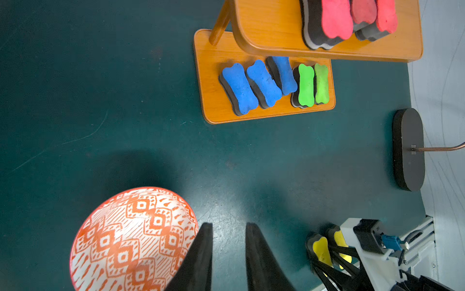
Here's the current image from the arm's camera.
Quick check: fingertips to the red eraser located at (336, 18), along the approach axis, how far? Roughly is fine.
4 in

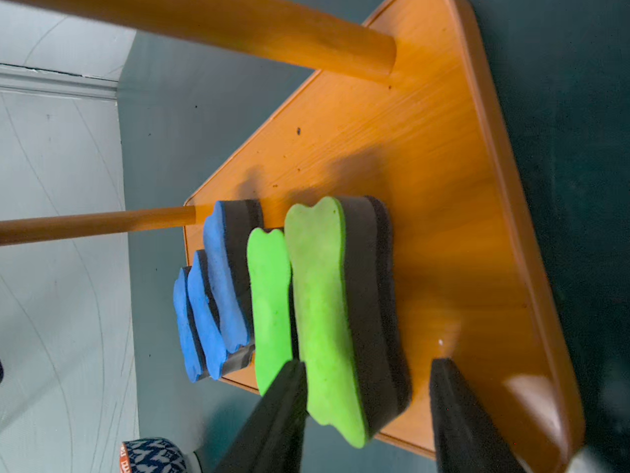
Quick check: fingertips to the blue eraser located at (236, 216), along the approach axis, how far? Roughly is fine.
4 in

